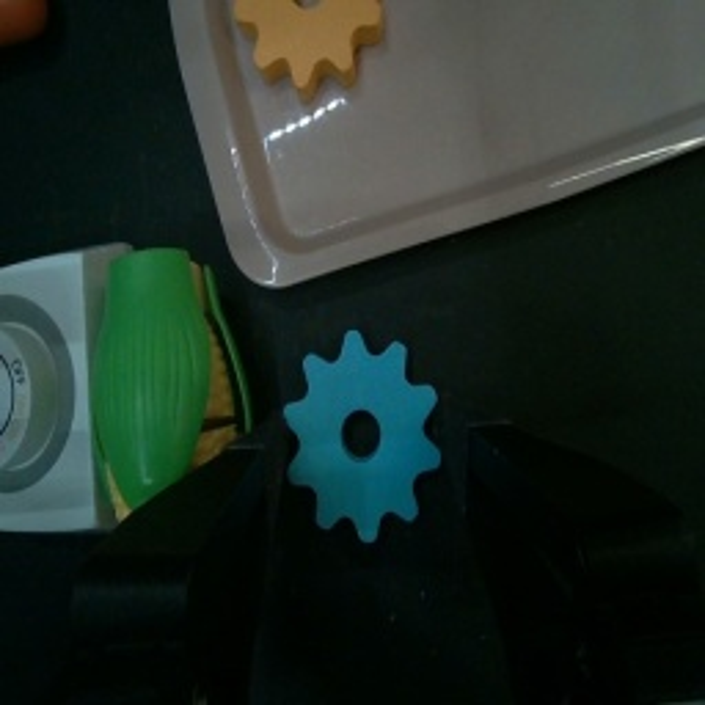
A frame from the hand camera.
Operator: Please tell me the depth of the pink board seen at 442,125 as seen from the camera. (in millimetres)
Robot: Along the camera's viewing axis, the pink board seen at 442,125 is 145 mm out.
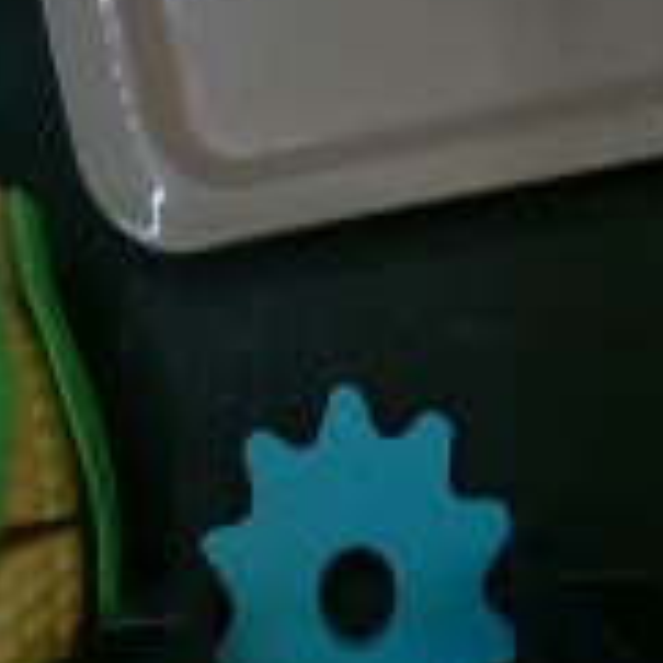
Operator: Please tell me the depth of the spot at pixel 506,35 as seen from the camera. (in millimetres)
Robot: Along the camera's viewing axis, the spot at pixel 506,35 is 150 mm out.
